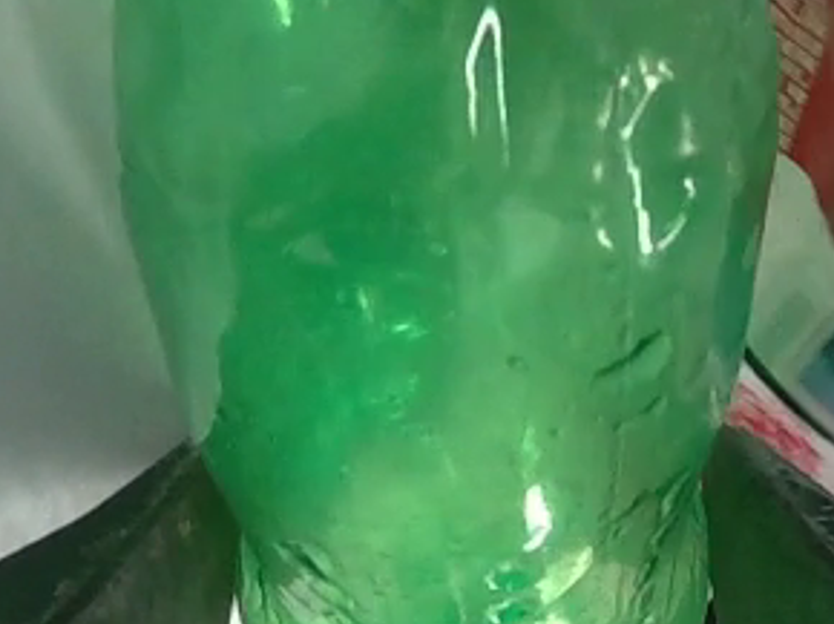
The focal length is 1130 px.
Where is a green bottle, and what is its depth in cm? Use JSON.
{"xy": [450, 64], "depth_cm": 9.4}
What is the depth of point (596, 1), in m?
0.096
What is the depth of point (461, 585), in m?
0.122
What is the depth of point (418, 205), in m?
0.099
